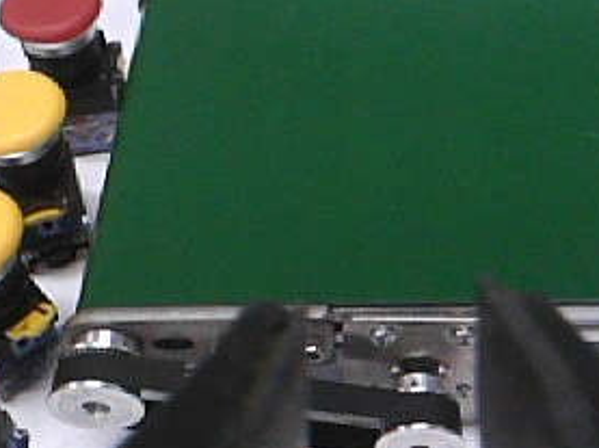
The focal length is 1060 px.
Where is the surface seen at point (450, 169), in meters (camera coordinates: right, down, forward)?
(0.051, -0.018, 0.353)

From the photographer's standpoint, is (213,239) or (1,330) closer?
(213,239)

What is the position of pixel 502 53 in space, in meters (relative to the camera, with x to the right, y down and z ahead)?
(0.075, -0.063, 0.384)

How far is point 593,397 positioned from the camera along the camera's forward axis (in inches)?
3.46

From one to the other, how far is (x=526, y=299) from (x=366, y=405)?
22.0 cm

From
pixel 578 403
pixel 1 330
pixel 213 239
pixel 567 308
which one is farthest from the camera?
pixel 1 330

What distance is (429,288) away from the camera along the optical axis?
32.4cm

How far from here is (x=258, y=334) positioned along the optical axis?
0.106 meters

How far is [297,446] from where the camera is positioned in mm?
112

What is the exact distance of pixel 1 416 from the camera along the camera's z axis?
0.346 m

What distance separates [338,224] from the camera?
13.45 inches

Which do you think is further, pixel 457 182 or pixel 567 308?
pixel 457 182

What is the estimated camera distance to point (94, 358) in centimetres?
31.5

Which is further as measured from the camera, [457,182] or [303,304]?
[457,182]

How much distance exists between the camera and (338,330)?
0.325 meters

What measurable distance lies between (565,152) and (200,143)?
0.410 ft

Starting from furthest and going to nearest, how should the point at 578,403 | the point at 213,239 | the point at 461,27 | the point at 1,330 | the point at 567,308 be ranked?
the point at 461,27, the point at 1,330, the point at 213,239, the point at 567,308, the point at 578,403

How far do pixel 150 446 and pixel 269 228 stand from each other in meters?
0.258

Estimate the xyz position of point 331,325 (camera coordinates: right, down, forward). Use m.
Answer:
(0.010, 0.030, 0.322)

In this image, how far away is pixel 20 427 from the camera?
364 millimetres

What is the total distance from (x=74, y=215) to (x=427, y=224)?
0.143 metres

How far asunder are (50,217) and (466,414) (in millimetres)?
164

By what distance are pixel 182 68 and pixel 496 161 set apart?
0.120m
